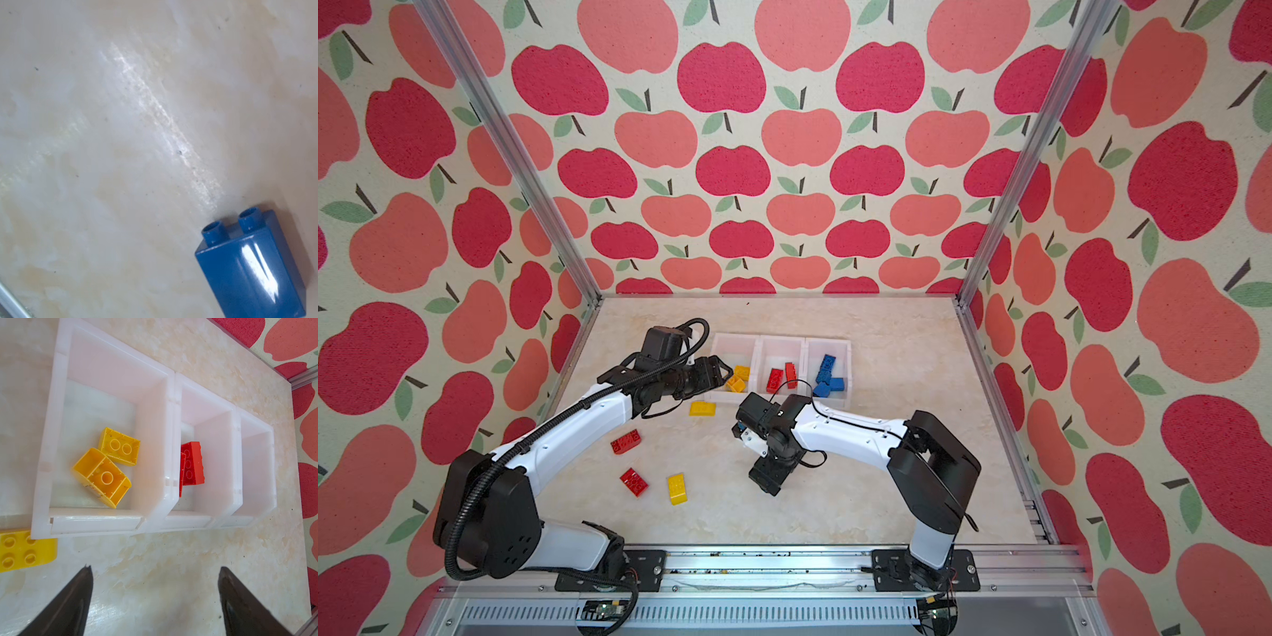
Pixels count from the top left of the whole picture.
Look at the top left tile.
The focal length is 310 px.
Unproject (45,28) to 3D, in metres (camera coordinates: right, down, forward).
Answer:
(-0.038, -0.045, 0.140)

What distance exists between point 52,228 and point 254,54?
0.117m

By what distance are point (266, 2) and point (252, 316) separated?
0.354 feet

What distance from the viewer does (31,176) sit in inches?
6.36

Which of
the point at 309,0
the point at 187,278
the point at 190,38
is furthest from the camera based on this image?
the point at 187,278

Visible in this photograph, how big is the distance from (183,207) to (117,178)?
0.099 ft

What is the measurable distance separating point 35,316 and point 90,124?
106mm

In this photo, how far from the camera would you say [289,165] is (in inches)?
4.34

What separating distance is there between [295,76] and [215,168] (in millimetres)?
45

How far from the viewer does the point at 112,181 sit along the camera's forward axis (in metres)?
0.145

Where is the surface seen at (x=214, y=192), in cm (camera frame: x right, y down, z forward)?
(2.2, 1.2, 12.6)

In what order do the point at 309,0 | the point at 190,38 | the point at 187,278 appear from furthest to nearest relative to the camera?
the point at 187,278, the point at 190,38, the point at 309,0

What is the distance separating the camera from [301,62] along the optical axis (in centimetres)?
10.1

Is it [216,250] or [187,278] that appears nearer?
[216,250]

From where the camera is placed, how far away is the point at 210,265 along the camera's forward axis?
0.383 feet

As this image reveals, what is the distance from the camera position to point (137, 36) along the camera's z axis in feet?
0.411

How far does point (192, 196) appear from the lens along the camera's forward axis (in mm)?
131

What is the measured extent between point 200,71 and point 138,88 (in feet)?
0.084

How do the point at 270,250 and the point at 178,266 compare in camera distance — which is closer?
the point at 270,250

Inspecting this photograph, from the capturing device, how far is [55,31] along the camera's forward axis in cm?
13.9

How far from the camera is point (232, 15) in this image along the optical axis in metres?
0.108

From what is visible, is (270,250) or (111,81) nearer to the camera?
(270,250)

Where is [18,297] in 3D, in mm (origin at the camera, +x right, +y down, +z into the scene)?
(-67, 67, 186)
